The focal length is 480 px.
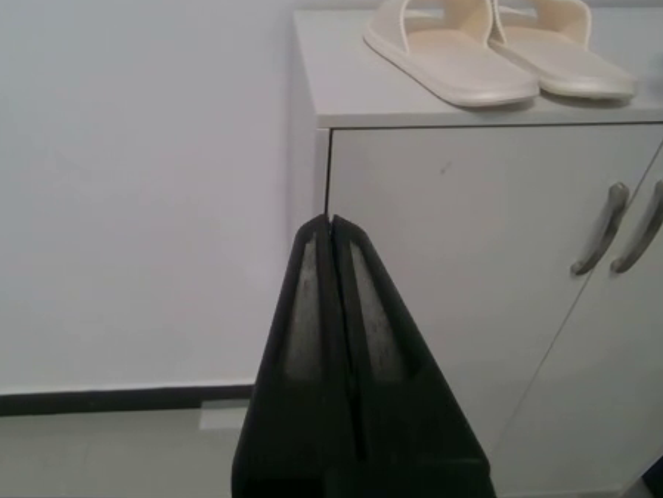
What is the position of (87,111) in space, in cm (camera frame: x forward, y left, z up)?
(47.8, 25.3, 14.2)

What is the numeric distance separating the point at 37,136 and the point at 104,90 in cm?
9.2

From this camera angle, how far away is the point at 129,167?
0.521 meters

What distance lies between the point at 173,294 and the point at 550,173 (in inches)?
19.36

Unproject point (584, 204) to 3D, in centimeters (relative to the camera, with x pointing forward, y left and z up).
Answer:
(33.9, -16.8, 3.0)

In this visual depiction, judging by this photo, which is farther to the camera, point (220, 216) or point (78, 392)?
point (78, 392)

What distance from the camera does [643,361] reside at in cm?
47.2

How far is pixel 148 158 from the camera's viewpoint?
1.702 feet

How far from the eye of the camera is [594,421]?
0.536 meters

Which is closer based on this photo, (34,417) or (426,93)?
(426,93)

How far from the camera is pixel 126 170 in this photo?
0.523 meters

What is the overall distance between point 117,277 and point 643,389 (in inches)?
23.98

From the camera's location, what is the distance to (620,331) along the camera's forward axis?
0.439 meters

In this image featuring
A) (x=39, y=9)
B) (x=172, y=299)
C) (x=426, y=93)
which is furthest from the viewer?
(x=172, y=299)

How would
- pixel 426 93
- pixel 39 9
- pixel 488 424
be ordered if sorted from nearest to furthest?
pixel 426 93
pixel 39 9
pixel 488 424

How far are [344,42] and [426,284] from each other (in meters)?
0.194

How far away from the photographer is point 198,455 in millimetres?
746

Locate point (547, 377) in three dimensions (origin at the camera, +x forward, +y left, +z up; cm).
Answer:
(47.0, -20.0, -12.1)

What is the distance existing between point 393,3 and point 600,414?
460 millimetres

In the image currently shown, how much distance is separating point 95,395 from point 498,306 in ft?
2.118

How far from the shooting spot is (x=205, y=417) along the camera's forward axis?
78.9 cm

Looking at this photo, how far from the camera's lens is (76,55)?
0.445 metres

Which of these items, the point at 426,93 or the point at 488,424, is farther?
the point at 488,424
